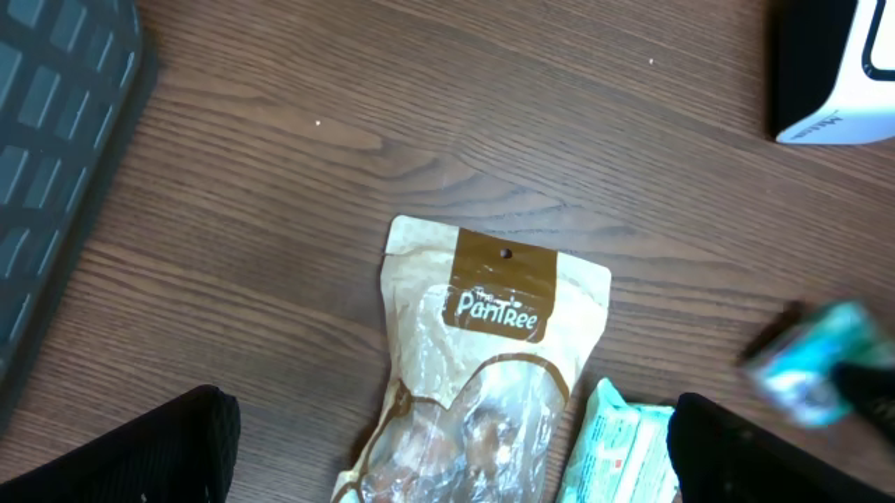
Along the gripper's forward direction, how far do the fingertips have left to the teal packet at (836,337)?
6.9 inches

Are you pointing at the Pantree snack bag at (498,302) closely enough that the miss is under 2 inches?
no

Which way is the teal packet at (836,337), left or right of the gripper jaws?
right

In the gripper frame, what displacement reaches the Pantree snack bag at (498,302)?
right: 1.2 inches / down: 3.1 inches / forward: 6.7 inches

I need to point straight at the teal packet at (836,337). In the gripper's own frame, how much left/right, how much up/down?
right: 10.2 inches / down: 4.4 inches

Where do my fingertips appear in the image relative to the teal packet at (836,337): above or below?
below

